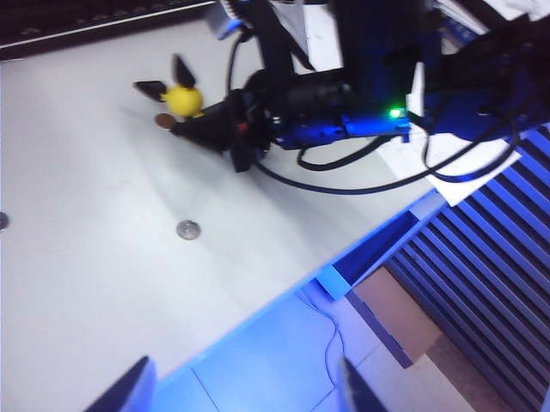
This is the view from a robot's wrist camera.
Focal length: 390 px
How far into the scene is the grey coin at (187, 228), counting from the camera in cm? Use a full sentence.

The camera is separated from the grey coin at (187, 228) by 31.5 cm.

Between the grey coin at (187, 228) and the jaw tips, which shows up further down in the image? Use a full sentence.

In the image, the jaw tips appear further down.

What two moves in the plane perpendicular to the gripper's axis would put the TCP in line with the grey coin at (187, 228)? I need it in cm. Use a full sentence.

The in-plane displacement from the gripper axis to the grey coin at (187, 228) amounts to 6.9 cm left and 8.9 cm down.

